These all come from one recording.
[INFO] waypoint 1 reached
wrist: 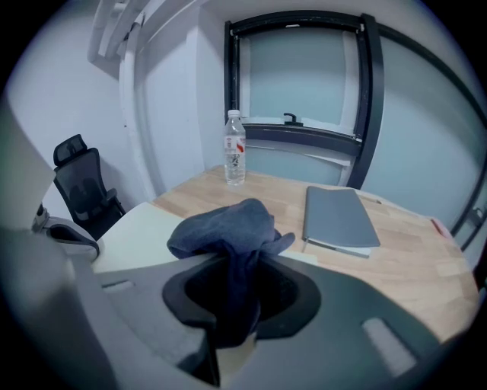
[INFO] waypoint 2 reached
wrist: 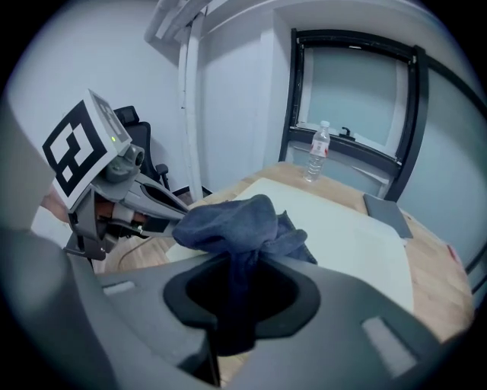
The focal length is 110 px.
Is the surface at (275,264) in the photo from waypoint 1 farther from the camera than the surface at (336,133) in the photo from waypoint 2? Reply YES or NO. NO.
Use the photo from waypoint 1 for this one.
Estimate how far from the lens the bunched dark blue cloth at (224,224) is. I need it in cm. 10.2
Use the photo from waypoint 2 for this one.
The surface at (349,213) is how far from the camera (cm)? 16.9
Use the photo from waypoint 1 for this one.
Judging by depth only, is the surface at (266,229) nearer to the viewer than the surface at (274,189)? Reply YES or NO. YES.
